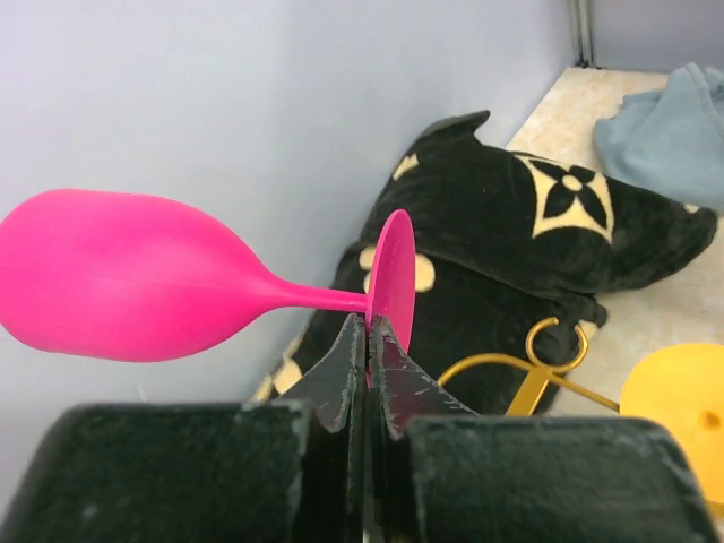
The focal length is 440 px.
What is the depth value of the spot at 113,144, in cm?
About 41.7 cm

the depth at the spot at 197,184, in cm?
About 48.8 cm

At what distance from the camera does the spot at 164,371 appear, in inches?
About 21.6 in

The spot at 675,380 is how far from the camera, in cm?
About 22.5 cm

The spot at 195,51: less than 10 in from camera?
No

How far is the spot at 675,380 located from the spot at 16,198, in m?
About 0.507 m

